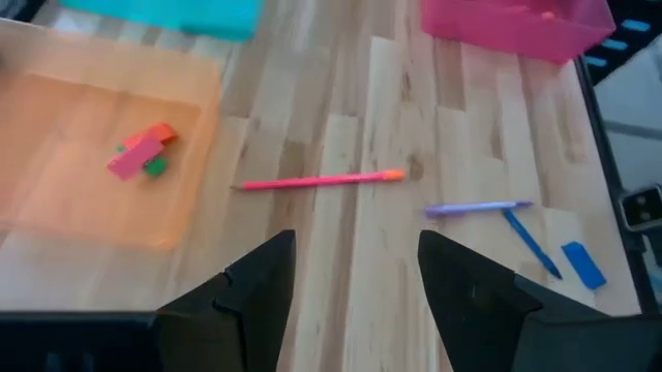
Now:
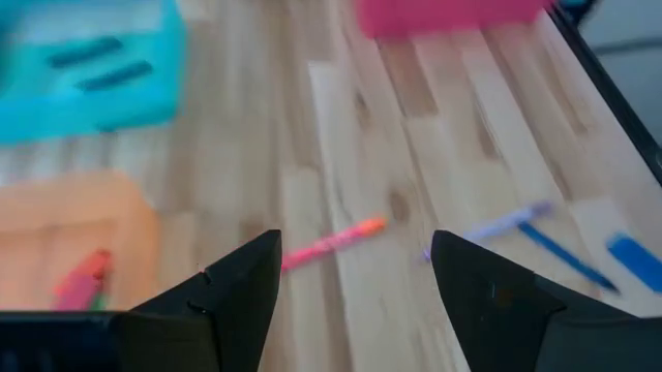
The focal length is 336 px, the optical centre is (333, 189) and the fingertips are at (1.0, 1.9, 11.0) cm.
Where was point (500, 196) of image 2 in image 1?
[494, 186]
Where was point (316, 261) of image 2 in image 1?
[340, 190]
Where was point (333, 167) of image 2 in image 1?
[372, 123]
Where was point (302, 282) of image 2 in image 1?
[325, 202]
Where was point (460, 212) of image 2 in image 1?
[461, 188]
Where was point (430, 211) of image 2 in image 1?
[439, 179]
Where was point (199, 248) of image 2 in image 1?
[247, 148]
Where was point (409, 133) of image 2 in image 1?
[438, 117]
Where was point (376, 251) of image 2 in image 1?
[390, 197]
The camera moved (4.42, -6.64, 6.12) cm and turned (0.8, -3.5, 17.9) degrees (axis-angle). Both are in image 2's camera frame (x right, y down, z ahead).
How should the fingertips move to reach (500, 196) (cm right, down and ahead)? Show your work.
Match in image 1: (494, 186)
Lens distortion: small
Without the rotation = (494, 186) rotated by (-0.8, 3.5, -17.9) degrees = (511, 137)
Shift in y = 137 − 196 = -59 px
Pixels from centre = 137 − 189 = -52 px
Depth = (focal length × move down − pixels from centre × move ahead) / shift = (336 × (-6.64) − (-52) × 6.12) / (-59) = (-2231.04 − (-318.24)) / (-59) = -1912.8 / (-59) = 32.4 cm
Right of the camera = (x − centre x) × depth / focal length = (500 − 333) × 32.4 / 336 = 16.1 cm
Down from the camera = (y − centre y) × depth / focal length = (196 − 189) × 32.4 / 336 = 0.7 cm
Offset = (right, down, depth) − fingertips = (16.1, 0.7, 32.4) − (1.0, 1.9, 11.0) = (15.1, -1.2, 21.4) cm
Between the fingers? no
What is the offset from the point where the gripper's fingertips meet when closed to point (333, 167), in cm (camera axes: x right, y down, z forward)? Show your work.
Match in image 1: (372, 123)
Lens distortion: small
Without the rotation = (372, 123) rotated by (-0.8, 3.5, -17.9) degrees = (371, 115)
Shift in y = 115 − 167 = -52 px
Pixels from centre = 115 − 189 = -74 px
Depth = (focal length × move down − pixels from centre × move ahead) / shift = (336 × (-6.64) − (-74) × 6.12) / (-52) = (-2231.04 − (-452.88)) / (-52) = -1778.16 / (-52) = 34.2 cm
Right of the camera = (x − centre x) × depth / focal length = (333 − 333) × 34.2 / 336 = 0.0 cm
Down from the camera = (y − centre y) × depth / focal length = (167 − 189) × 34.2 / 336 = -2.2 cm
Offset = (right, down, depth) − fingertips = (0.0, -2.2, 34.2) − (1.0, 1.9, 11.0) = (-1.0, -4.1, 23.2) cm
Between the fingers? no
